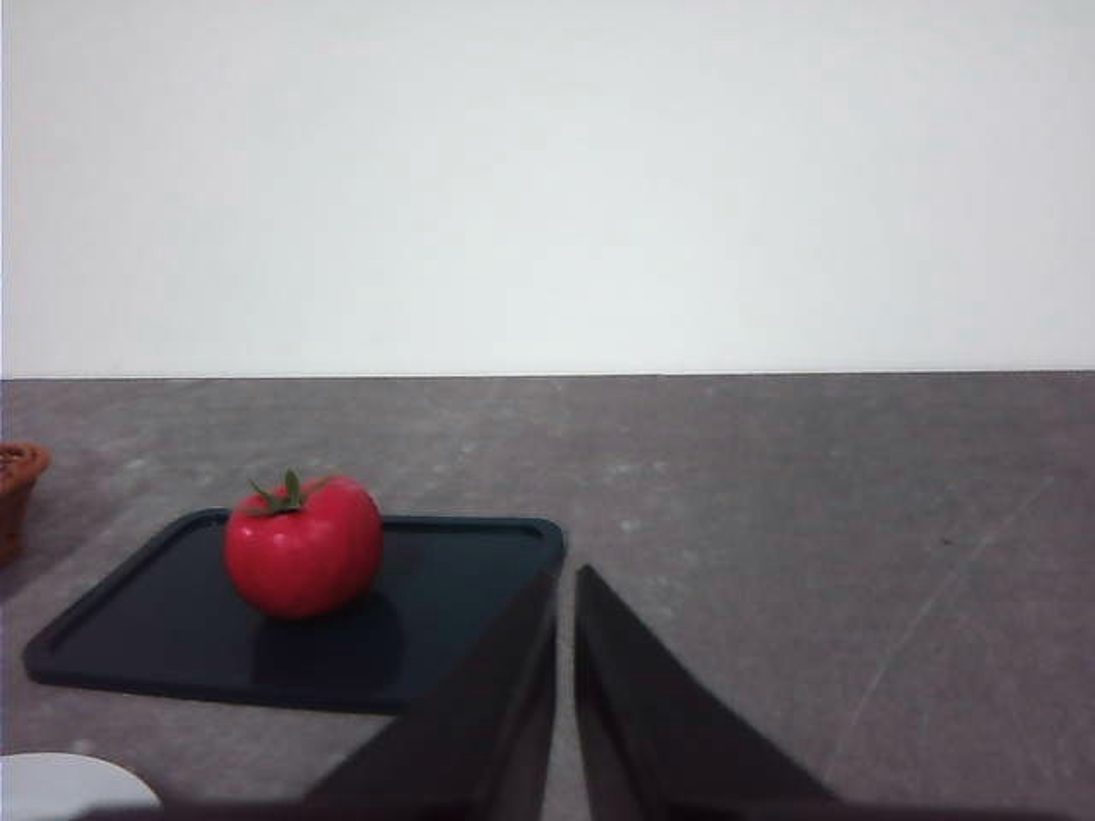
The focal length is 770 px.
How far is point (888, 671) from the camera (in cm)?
36.1
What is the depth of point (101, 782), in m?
0.311
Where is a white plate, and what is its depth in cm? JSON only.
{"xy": [43, 785], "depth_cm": 31.4}
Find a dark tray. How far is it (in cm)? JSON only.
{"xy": [165, 628], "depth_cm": 42.0}
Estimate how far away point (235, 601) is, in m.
0.439
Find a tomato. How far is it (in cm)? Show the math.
Position in the image: (301, 543)
Endpoints: (301, 486), (301, 616)
Apparent span = 616 - 486 = 130 px
Physical span: about 6.8 cm
Depth = focal length * physical span / apparent span = 770 * 6.8 / 130 = 40.3 cm
